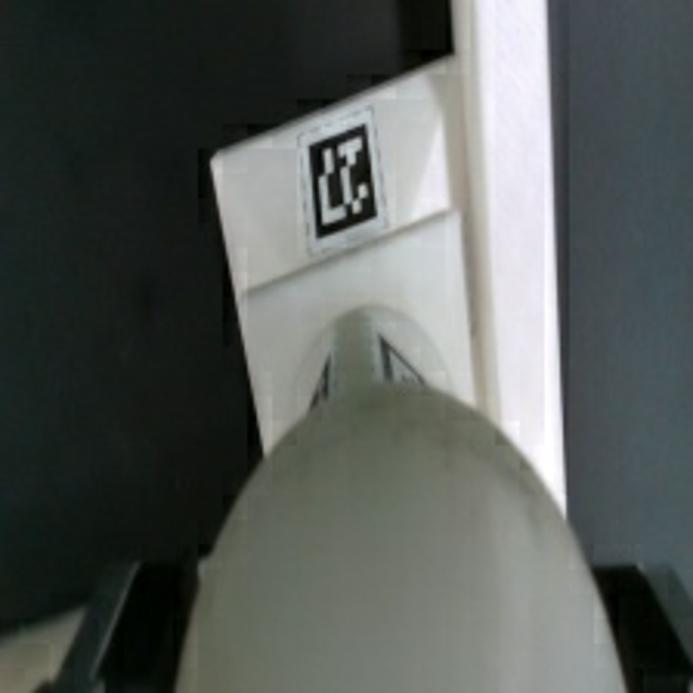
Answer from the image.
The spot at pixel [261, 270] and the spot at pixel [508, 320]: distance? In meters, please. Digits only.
0.083

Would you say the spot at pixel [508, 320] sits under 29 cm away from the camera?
yes

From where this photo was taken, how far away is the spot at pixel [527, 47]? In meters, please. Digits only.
0.141

